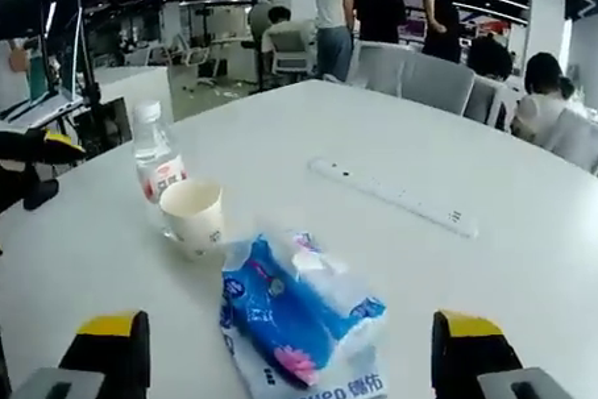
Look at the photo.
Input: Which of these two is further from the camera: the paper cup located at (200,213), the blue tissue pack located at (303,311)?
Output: The paper cup.
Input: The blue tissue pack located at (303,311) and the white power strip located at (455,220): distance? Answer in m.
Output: Approximately 0.306 m.
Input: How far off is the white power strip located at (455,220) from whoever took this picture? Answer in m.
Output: Approximately 0.373 m.
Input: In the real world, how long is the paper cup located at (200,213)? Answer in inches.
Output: Approximately 3.7 in.
